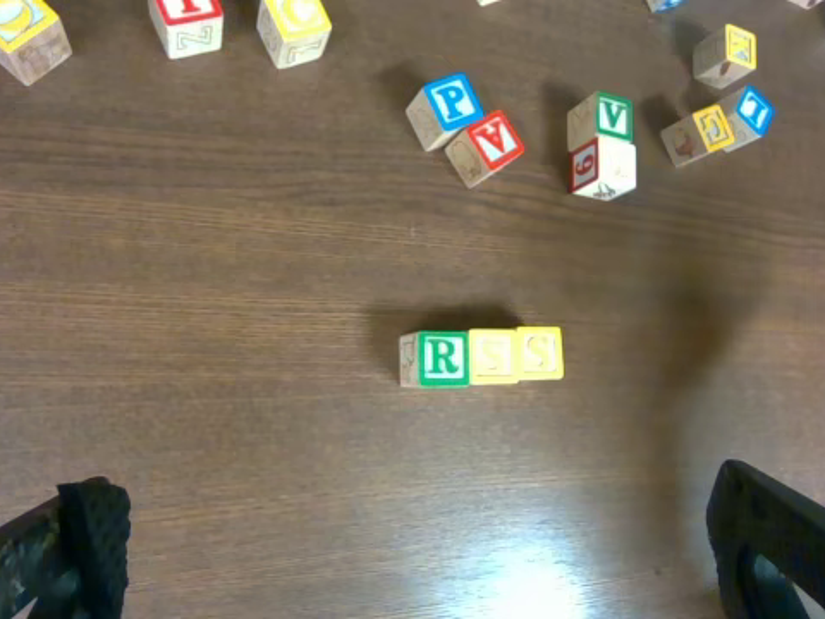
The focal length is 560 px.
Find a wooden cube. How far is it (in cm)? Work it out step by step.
Position in the image: (487, 147)
Opposite edges: (456, 167), (513, 129)
Apparent span = sqrt((513 - 456)**2 + (167 - 129)**2) = 69 px
Physical span ~ 4.1 cm
Depth = focal length * physical span / apparent span = 560 * 4.1 / 69 = 33.3 cm
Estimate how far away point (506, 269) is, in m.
0.361
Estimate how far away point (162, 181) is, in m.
0.297
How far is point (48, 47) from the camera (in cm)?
27.1
